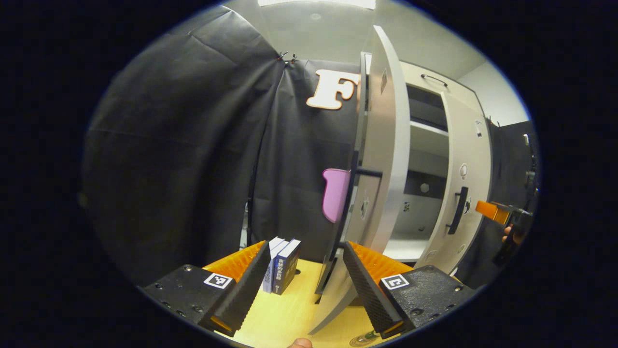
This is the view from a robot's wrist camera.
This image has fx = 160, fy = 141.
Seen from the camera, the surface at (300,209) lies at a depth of 687 millimetres.
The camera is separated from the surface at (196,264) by 393 millimetres.
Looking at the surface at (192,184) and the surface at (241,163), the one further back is the surface at (241,163).
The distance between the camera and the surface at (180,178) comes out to 334 millimetres.
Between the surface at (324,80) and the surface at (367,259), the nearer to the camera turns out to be the surface at (367,259).
